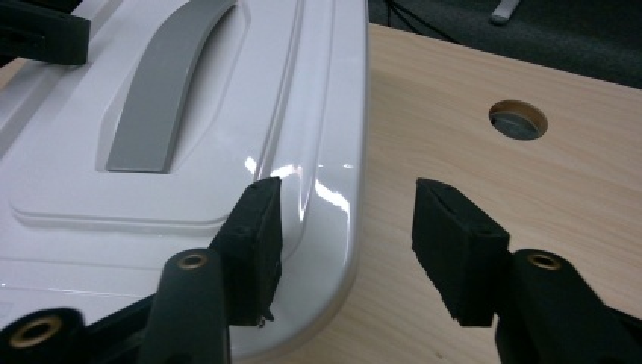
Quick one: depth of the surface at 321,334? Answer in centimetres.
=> approximately 21.2 centimetres
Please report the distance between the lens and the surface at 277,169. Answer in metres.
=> approximately 0.131 metres
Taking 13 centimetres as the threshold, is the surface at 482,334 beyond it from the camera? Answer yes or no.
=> yes
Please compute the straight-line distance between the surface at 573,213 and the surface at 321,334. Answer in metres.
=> approximately 0.207 metres
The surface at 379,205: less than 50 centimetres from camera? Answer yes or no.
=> yes
